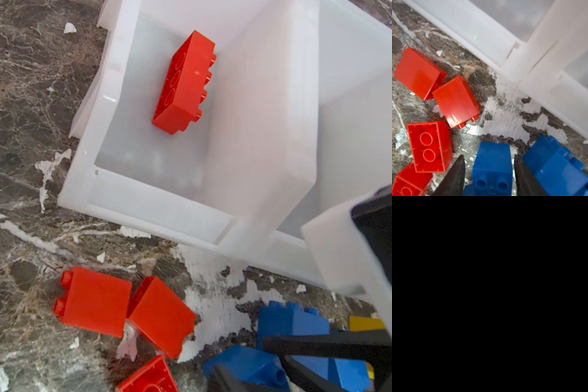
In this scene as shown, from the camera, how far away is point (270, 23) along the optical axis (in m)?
0.25

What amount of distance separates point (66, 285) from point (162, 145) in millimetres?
122

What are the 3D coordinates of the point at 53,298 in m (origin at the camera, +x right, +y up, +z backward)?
(-0.087, -0.060, -0.182)

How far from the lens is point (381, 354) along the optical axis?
7.46 inches

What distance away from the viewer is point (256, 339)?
0.867 ft

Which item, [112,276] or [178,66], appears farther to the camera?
[178,66]

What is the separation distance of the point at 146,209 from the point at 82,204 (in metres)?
0.04

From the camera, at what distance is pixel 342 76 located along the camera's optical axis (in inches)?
12.79

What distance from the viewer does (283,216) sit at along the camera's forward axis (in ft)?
0.71

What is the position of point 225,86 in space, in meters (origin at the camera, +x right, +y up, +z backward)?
(0.019, 0.081, -0.275)

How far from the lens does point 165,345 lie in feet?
0.67

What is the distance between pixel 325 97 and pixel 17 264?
310 millimetres

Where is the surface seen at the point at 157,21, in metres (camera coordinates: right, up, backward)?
(-0.033, 0.135, -0.269)

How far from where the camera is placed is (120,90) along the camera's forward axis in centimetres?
14.9

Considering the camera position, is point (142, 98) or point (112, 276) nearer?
point (112, 276)

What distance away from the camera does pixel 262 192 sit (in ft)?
0.67

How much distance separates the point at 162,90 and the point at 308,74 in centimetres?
9.6

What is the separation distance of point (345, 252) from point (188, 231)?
0.09m

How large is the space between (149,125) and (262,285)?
147 mm

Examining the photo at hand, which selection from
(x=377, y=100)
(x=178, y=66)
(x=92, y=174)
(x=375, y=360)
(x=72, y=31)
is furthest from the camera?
(x=377, y=100)

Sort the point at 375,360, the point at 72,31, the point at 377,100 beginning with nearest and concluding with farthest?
the point at 375,360
the point at 72,31
the point at 377,100

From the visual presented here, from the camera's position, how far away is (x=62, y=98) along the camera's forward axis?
0.694 feet
